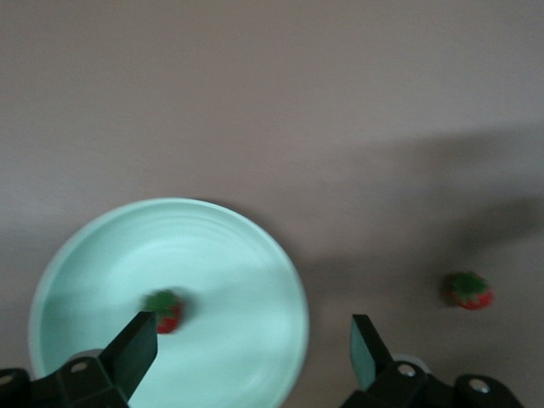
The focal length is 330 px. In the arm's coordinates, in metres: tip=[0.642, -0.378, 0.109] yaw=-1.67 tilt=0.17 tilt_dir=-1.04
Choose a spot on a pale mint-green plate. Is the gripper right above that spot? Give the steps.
Pale mint-green plate: at (229, 255)
Where the gripper would land: (245, 285)
Error right in the picture: about -0.012 m
Error up in the picture: about 0.025 m
Picture right, in the arm's axes = (cos(yaw), sin(yaw)) = (cos(-1.67), sin(-1.67)) = (-0.099, -0.995)
Picture up, in the arm's axes = (-sin(yaw), cos(yaw)) = (0.995, -0.099)
Move = error right * picture right + error up * picture up = -0.012 * (-0.099, -0.995) + 0.025 * (0.995, -0.099) = (0.026, 0.009) m
Goal = tip + move = (0.642, -0.378) + (0.026, 0.009) = (0.668, -0.369) m
Length of the move = sqrt(0.026^2 + 0.009^2) = 0.028 m
Lined up (within 0.02 m)? 0.028 >= 0.02, so no
